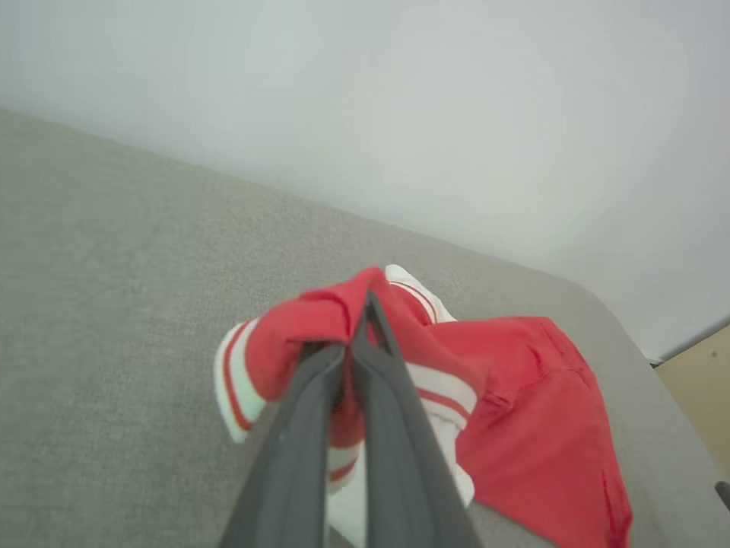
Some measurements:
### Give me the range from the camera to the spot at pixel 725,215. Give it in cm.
76.3 cm

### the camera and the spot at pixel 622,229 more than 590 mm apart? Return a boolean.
True

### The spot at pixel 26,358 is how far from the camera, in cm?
18.1 cm

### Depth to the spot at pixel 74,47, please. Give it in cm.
40.5 cm

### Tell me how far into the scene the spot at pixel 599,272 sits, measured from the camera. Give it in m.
0.829 m

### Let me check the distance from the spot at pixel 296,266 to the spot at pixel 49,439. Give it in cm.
20.7 cm

